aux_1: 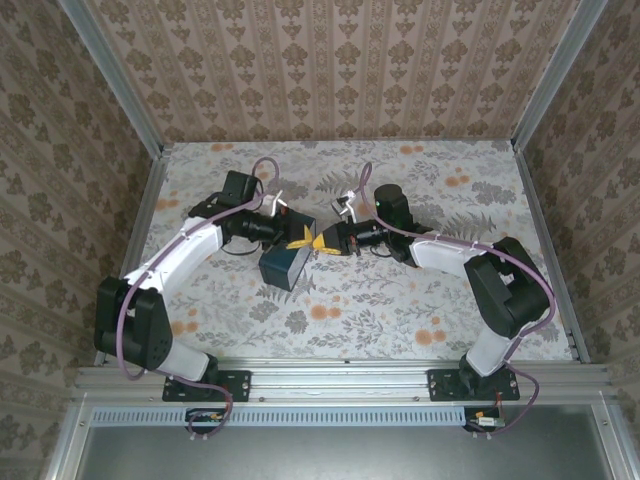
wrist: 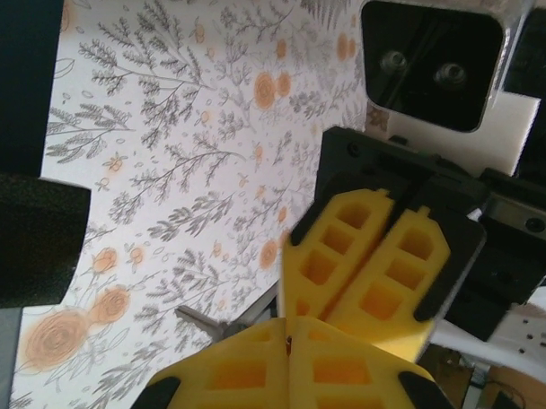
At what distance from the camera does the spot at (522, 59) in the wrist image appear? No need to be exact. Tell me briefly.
Depth: 9 cm.
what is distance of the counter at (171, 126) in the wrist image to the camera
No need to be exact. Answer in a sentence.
That's 28 cm.
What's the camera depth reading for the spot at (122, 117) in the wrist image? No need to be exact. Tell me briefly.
25 cm, roughly.
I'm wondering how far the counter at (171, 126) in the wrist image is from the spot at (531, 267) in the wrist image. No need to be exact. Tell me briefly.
roughly 25 cm
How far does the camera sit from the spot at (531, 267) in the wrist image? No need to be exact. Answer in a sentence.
I'd say 13 cm.
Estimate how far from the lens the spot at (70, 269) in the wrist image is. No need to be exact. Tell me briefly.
About 9 cm.
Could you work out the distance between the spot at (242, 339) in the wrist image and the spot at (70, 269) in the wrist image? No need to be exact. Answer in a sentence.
I'd say 5 cm.
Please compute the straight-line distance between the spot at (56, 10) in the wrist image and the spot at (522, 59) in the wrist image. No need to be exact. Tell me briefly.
Around 12 cm, point to point.
